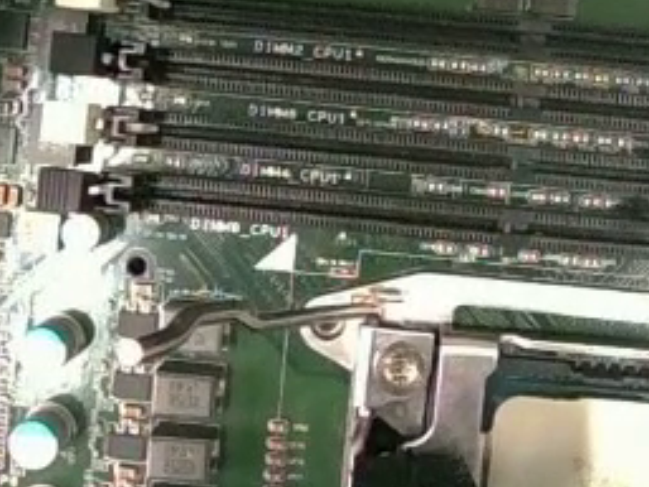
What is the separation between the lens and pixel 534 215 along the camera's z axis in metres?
0.166

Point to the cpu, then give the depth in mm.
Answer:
[617, 468], 164 mm

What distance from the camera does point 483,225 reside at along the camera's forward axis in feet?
0.549

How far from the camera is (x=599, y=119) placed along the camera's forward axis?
0.538ft

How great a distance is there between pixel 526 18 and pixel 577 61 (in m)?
0.011

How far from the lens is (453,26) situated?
6.42 inches

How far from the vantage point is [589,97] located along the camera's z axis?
0.164 metres

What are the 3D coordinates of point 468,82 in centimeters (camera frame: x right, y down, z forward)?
(2.4, -2.7, 16.4)

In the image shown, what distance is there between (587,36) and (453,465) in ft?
0.239

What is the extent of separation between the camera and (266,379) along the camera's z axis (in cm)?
17.2

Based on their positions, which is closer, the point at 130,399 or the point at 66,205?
the point at 66,205

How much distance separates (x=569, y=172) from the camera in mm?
165

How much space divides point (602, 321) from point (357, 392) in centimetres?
4.2

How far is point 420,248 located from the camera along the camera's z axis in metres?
0.168

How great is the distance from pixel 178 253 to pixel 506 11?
2.69 inches

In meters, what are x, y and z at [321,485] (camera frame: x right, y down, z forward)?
(0.000, 0.040, 0.174)
